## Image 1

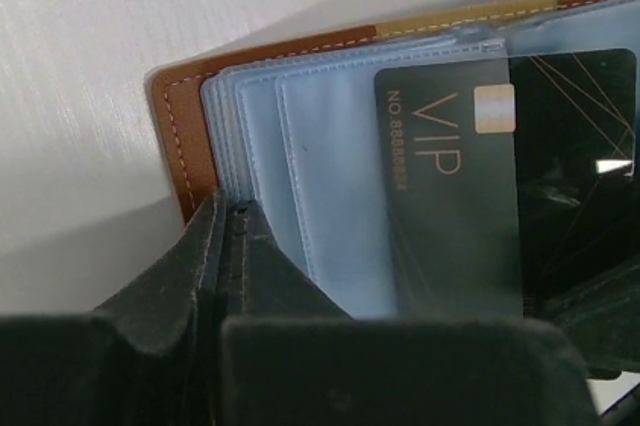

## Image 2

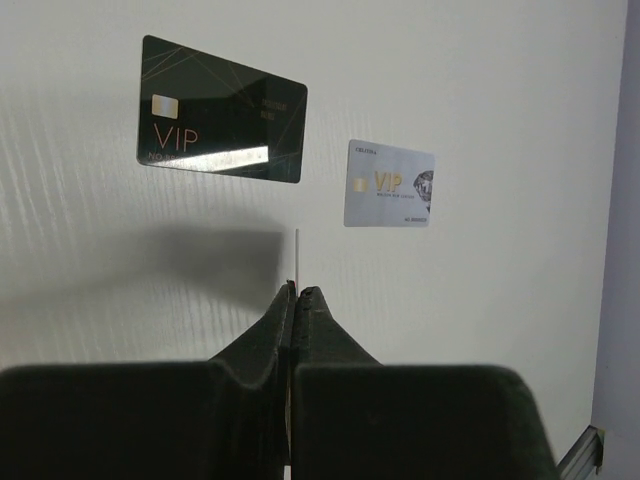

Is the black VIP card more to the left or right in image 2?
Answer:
Left
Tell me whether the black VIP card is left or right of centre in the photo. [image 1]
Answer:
Right
